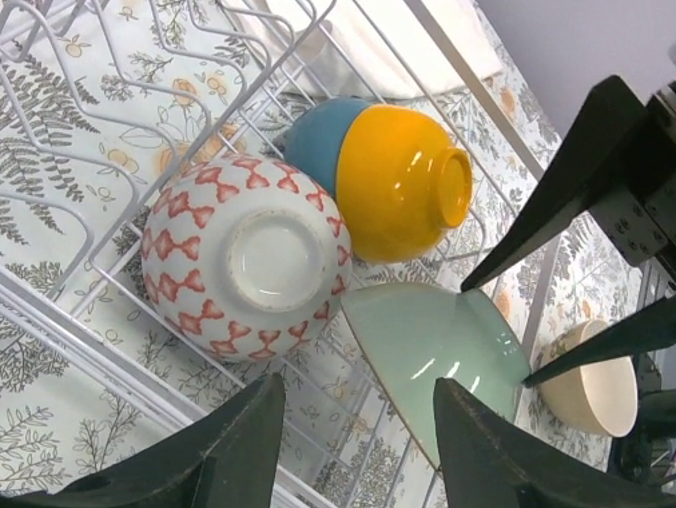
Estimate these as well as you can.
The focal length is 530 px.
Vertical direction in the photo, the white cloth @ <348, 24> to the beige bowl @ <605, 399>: down.
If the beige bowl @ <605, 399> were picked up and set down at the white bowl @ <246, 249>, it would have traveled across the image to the left.
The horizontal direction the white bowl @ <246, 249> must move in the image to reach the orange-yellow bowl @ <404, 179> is right.
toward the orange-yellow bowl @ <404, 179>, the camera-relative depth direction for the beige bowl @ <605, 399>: closer
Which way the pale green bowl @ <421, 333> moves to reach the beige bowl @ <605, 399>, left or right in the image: right.
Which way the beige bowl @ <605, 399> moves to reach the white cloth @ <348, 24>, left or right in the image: left.
